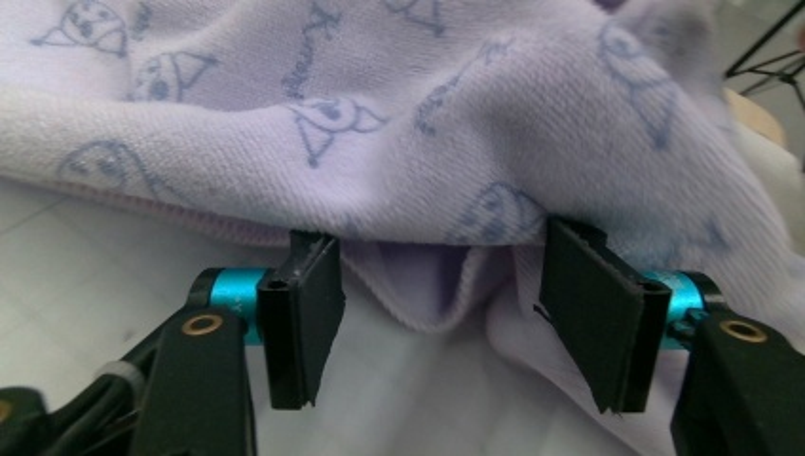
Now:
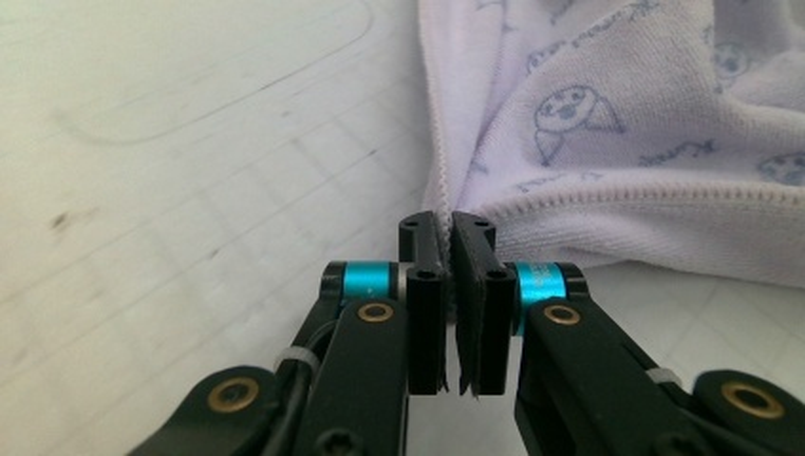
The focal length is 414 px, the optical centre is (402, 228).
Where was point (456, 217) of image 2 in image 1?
moved
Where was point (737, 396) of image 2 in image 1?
on the gripper
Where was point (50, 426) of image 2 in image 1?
out of view
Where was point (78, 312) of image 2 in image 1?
out of view
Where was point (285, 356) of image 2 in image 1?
on the gripper
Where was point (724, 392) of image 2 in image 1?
on the gripper
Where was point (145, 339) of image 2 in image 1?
out of view
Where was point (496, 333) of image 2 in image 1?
on the gripper
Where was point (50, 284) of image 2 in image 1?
out of view
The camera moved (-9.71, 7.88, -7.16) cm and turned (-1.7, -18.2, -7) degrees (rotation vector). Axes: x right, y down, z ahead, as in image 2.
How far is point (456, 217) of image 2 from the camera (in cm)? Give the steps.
In image 1: it moved, so can't triangulate
Estimated depth ~ 10.4 cm
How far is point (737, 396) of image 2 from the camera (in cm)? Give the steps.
In image 1: it moves with the camera, so can't triangulate
Estimated depth ~ 5.6 cm
